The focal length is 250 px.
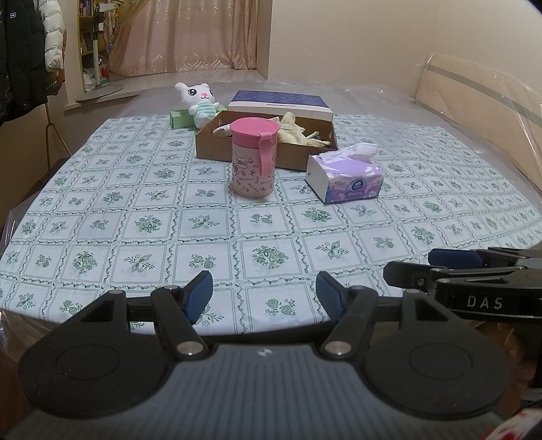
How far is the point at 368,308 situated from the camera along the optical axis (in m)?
0.08

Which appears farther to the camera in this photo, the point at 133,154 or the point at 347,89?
the point at 347,89

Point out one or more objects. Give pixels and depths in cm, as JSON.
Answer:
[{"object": "white plush cat", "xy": [199, 100], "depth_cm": 71.7}, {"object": "small green box", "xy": [180, 118], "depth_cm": 75.4}, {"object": "pink lidded cup", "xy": [256, 157], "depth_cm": 44.1}, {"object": "brown cardboard box", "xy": [217, 145], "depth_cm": 57.3}, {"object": "purple tissue pack", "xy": [346, 177], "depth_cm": 45.6}, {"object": "blue-and-white flat box", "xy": [279, 103], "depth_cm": 84.5}]

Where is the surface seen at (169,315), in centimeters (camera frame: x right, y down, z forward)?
(-3.0, 3.2, 7.2)

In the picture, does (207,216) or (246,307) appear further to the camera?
(207,216)

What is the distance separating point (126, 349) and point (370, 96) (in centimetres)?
161.6

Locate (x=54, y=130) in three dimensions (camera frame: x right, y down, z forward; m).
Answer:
(-1.486, -0.596, 1.248)

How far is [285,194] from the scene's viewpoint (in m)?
0.51

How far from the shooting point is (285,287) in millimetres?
336

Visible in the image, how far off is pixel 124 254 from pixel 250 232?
21.3cm

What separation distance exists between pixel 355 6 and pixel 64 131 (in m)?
2.27

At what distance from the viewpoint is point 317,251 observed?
0.39m

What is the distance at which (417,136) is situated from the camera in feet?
2.84

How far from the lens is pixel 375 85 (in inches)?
60.61

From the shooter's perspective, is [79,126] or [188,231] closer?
[188,231]

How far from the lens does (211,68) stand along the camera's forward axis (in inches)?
79.06

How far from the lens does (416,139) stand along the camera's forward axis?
2.753 ft

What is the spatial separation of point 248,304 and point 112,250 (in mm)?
239
